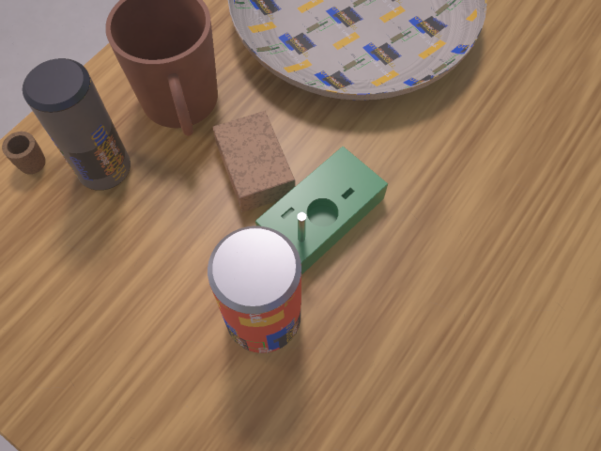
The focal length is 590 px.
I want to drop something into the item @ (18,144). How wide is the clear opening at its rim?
2.1 cm

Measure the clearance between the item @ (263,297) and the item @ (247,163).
7.2 cm

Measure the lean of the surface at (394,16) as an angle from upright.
90°

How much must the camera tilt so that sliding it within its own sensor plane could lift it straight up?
65°

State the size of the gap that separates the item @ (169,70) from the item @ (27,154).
10.4 cm

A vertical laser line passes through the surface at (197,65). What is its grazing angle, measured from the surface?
3°

